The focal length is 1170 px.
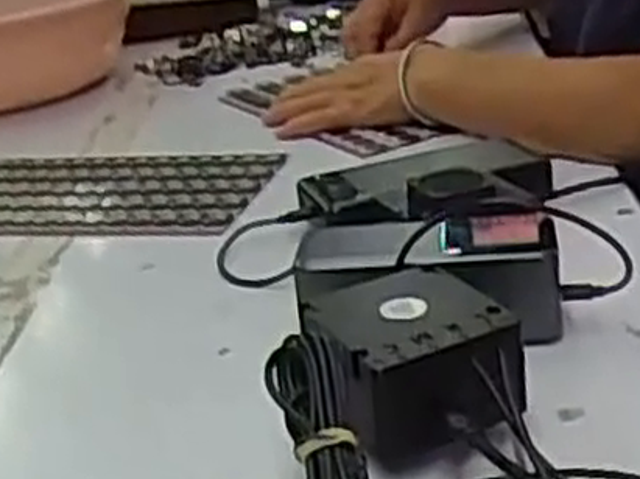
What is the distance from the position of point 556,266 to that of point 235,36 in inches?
29.73

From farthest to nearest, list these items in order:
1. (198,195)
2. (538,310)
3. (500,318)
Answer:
(198,195) > (538,310) > (500,318)

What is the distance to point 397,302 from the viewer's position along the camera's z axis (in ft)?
1.652

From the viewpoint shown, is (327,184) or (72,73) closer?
(327,184)

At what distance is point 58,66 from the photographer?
1161 mm

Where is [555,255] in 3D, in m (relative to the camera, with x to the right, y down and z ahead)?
(0.111, 0.008, 0.557)

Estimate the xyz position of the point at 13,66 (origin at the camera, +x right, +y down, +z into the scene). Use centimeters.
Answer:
(-29.9, -16.9, 113.2)

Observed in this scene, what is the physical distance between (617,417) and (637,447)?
0.088 feet

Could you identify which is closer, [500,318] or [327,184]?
[500,318]

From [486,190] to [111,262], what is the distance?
240 mm

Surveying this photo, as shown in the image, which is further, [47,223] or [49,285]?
[47,223]

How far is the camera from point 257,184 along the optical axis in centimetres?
85.9

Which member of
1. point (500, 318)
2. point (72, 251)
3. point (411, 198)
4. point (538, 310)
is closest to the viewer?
point (500, 318)

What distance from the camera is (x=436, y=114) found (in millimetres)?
904

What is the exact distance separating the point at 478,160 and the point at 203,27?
67.4cm

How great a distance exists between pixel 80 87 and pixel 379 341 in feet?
2.594

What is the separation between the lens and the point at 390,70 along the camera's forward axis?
939mm

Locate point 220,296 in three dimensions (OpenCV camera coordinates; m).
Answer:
(-0.059, 0.033, 0.687)

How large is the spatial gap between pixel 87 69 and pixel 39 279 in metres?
0.497

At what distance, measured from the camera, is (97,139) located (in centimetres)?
104.2

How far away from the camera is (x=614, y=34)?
0.822m

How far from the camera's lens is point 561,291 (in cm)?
57.9

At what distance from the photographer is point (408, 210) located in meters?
0.688
